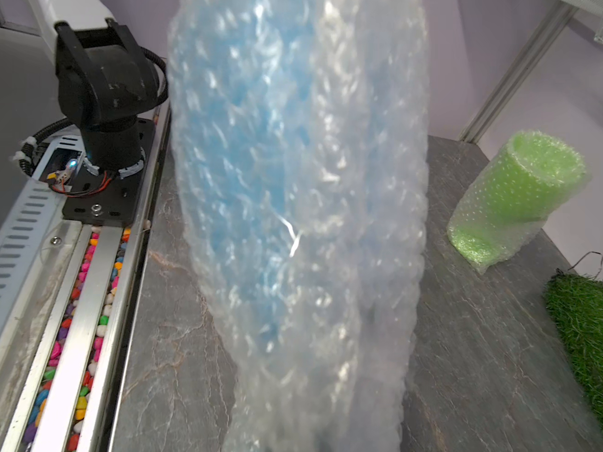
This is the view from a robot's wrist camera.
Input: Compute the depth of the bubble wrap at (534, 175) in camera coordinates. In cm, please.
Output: 34.6 centimetres.
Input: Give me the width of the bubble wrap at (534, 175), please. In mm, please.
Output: 102 millimetres.
